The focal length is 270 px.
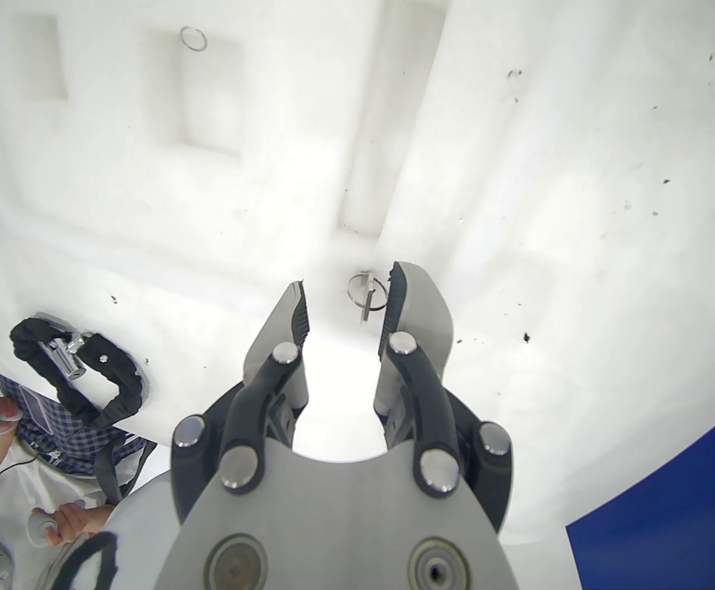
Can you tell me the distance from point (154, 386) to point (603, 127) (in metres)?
0.452

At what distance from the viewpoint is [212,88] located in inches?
4.44

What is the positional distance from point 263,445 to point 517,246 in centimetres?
15.8

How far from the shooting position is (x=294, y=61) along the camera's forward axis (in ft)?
0.335

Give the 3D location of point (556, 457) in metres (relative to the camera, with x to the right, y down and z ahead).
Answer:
(0.199, 0.165, 0.239)

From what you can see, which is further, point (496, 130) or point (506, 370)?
point (506, 370)

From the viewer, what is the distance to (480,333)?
186 mm

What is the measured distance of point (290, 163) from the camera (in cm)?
12.2

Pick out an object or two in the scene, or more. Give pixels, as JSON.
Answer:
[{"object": "key", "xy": [366, 299]}]

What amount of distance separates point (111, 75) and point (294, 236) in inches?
4.56

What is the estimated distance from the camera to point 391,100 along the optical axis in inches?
4.04

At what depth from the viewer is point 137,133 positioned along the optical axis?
0.130 metres

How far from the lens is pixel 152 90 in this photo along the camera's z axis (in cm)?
11.7

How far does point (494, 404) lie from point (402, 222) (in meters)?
0.187

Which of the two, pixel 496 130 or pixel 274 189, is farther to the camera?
pixel 274 189

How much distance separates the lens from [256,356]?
8.9 cm

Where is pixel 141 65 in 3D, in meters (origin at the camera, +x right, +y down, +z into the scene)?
(-0.095, -0.101, 0.112)

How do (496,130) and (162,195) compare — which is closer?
(496,130)
